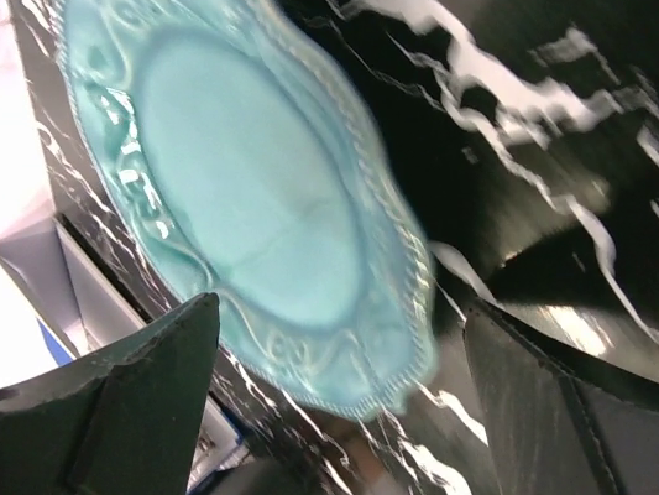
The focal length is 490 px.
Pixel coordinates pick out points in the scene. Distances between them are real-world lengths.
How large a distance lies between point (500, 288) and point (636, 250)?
42 millimetres

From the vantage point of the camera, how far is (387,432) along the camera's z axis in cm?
24.6

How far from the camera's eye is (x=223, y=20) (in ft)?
0.458

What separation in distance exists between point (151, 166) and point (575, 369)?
0.699 feet

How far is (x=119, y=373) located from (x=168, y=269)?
190mm

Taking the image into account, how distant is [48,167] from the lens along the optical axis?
0.412 meters

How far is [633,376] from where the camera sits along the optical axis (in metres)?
0.083

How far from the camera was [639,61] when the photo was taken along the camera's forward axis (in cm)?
9.1

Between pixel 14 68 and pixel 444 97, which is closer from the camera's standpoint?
pixel 444 97

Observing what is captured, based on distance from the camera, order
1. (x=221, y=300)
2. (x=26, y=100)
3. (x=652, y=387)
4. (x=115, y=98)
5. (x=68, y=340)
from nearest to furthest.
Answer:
(x=652, y=387), (x=115, y=98), (x=221, y=300), (x=26, y=100), (x=68, y=340)

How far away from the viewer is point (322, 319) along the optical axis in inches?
8.14

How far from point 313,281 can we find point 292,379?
6.6cm

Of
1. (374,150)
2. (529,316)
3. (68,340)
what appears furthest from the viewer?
(68,340)

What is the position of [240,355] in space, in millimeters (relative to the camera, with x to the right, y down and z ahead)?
(-48, 58, 263)

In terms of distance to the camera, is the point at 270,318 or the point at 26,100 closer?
the point at 270,318

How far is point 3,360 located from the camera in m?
0.643

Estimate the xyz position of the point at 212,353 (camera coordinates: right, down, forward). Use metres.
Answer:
(-0.034, 0.031, 0.143)

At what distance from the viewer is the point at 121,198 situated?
26.1 cm

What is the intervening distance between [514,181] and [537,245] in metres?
0.019

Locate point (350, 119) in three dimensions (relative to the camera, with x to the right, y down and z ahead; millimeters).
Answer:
(5, -31, 117)

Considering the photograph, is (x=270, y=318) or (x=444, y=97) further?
(x=270, y=318)

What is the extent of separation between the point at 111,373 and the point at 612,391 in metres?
0.086

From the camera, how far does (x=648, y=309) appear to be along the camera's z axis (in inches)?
4.56
